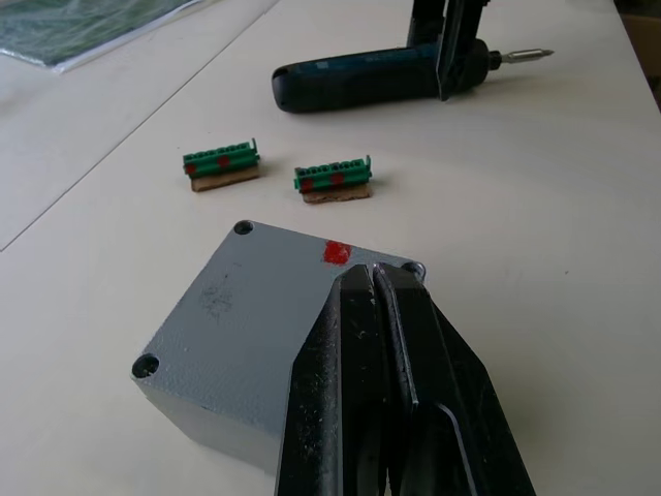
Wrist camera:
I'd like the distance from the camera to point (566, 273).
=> I'd say 20.4 cm.
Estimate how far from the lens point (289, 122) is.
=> 30.3 cm.
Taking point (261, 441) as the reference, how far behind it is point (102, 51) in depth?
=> I'd say 26.3 cm.
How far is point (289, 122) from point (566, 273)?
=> roughly 21.0 cm
